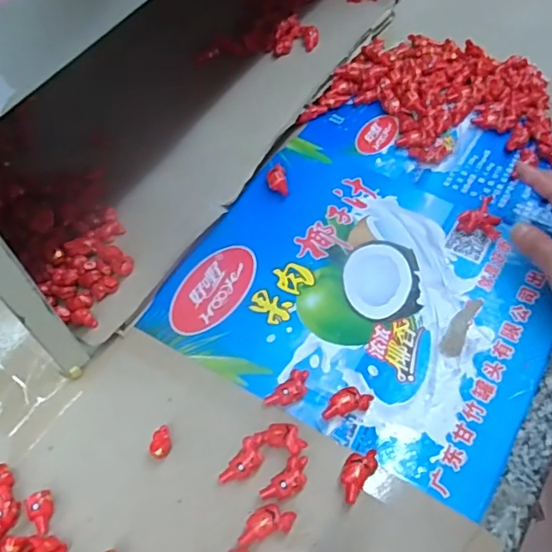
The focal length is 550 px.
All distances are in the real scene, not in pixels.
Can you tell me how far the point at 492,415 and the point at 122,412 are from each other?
0.271 m

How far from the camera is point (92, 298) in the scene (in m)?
0.441

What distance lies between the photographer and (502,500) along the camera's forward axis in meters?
0.372

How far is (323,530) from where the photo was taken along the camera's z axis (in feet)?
1.163

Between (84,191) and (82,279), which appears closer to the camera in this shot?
(82,279)

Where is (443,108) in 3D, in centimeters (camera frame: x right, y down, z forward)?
(17.3, -17.3, 56.5)

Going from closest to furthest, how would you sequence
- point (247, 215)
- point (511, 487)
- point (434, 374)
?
1. point (511, 487)
2. point (434, 374)
3. point (247, 215)

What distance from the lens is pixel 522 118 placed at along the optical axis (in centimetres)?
55.4

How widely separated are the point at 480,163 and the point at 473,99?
0.082 m

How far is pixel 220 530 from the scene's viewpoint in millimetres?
359

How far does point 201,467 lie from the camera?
1.252 ft

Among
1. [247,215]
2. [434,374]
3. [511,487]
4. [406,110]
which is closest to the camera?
[511,487]

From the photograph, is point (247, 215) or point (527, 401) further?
point (247, 215)

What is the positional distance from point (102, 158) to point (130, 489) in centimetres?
32.5

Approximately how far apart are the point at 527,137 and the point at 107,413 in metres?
0.454

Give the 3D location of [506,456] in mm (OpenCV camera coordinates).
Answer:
(162, 127, 386)

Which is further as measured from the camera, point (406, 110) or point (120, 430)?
point (406, 110)

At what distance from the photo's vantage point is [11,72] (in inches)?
10.59

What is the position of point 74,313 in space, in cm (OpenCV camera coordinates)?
(-15.8, 2.9, 42.8)

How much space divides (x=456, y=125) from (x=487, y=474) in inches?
13.55

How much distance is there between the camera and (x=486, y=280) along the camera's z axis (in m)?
0.457

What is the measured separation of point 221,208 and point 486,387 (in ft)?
0.879

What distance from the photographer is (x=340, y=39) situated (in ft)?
2.022
